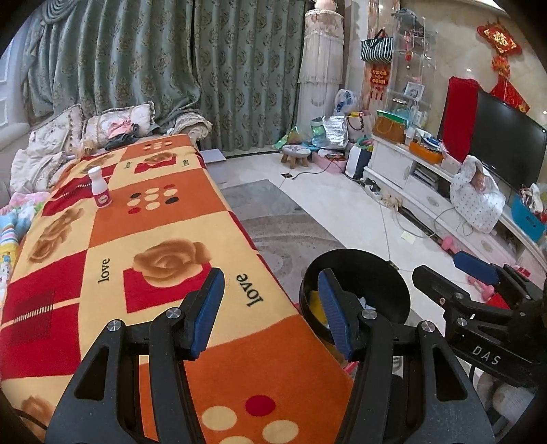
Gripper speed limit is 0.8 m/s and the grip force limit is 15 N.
Q: What is the distance between the surface at (226, 191) and the point located at (103, 199), measured point to point? Tell me briefly.
A: 1077 mm
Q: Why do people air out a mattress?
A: Airing out a mattress lets moisture and stale smells escape.
Q: How much distance separates the camera from the point located at (103, 199)? Tell me briefly.
A: Estimated at 421 mm.
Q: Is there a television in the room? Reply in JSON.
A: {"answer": "yes"}
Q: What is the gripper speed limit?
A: The gripper speed limit is 0.8 m/s.
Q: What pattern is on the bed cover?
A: It has red and orange blocks with flowers and round spots.
Q: What distance is the surface at (362, 344) from the camera at? Answer in a sentence.
A: The depth is 64 mm.
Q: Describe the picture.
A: A bright room with a large bed under a red and orange cover, grey-green curtains, a TV on a white cabinet, and black robot grippers in the foreground.
